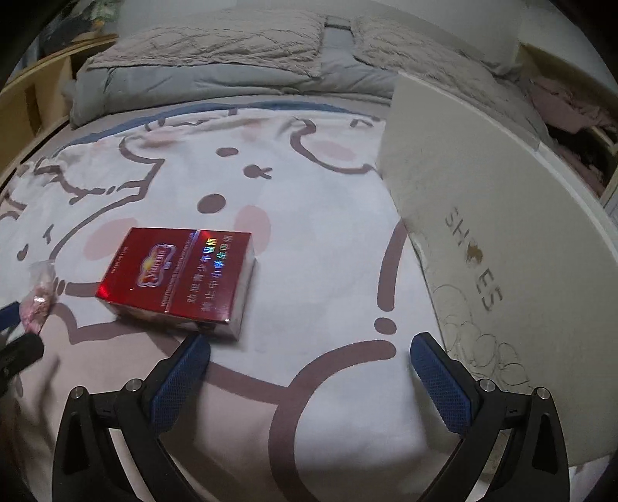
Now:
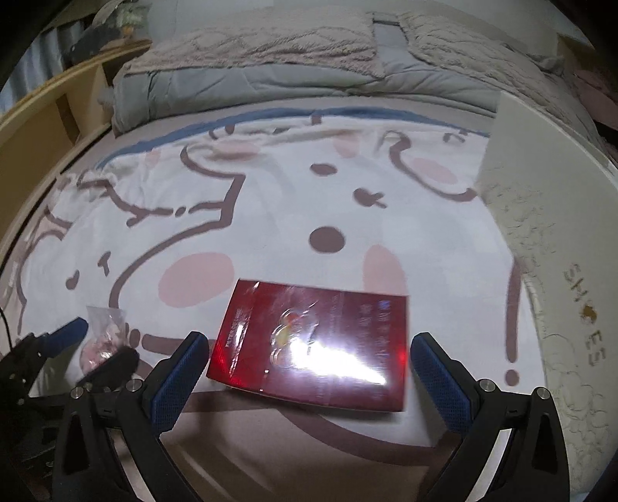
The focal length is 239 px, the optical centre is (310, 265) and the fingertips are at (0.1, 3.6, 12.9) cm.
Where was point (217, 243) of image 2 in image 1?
[131, 211]
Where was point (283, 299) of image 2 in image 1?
[156, 238]
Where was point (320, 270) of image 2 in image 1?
[199, 225]
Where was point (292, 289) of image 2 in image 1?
[162, 231]
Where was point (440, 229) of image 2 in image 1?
[319, 193]
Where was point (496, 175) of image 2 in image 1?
[390, 148]
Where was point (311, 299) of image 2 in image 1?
[175, 237]
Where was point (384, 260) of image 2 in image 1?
[254, 216]
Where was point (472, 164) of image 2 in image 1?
[377, 145]
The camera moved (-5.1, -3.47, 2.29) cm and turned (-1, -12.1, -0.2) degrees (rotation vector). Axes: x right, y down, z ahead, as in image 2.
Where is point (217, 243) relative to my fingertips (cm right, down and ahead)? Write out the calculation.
Match in image 1: (131, 211)
Lens distortion: too large to triangulate
Estimated depth ≈ 16.8 cm
Right of the camera ≈ -7.0 cm
Down from the camera ≈ -1.7 cm
Offset = (right, down, depth) - fingertips = (-7.0, -1.7, 16.8) - (0.1, 3.6, 12.9) = (-7.1, -5.3, 3.9) cm
Between the fingers? no
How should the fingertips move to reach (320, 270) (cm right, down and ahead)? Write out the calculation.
Match in image 1: (199, 225)
Lens distortion: too large to triangulate
Estimated depth ≈ 14.7 cm
Right of the camera = (x - centre x) * depth / focal length = (320 - 310) * 14.7 / 239 = 0.6 cm
Down from the camera = (y - centre y) * depth / focal length = (270 - 265) * 14.7 / 239 = 0.3 cm
Offset = (right, down, depth) - fingertips = (0.6, 0.3, 14.7) - (0.1, 3.6, 12.9) = (0.5, -3.3, 1.8) cm
Between the fingers? no
